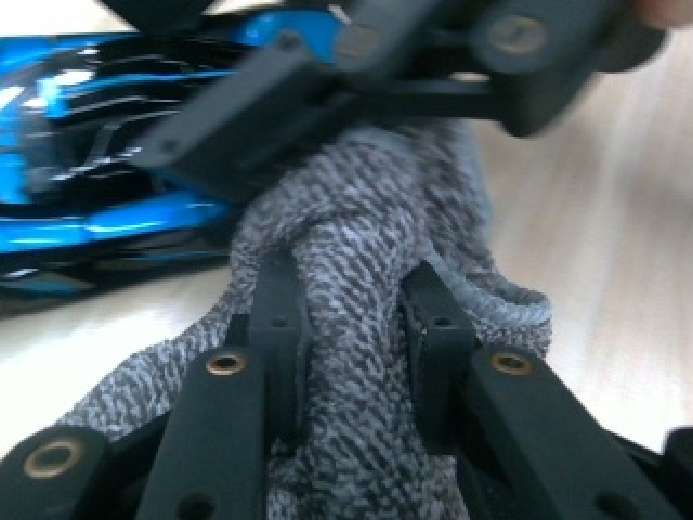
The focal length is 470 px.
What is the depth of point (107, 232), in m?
0.10
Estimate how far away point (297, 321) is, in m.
0.07
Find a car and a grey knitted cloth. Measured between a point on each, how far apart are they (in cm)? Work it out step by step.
Car: pixel (1, 215), depth ~ 9.6 cm
Grey knitted cloth: pixel (377, 209), depth ~ 7.9 cm
Difference across the image ~ 7.4 cm
Depth difference = 9.6 - 7.9 = 1.7 cm
Straight-line distance = sqrt(difference across the image**2 + depth difference**2) = sqrt(7.4**2 + 1.7**2) = 7.6 cm
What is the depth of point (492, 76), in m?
0.06
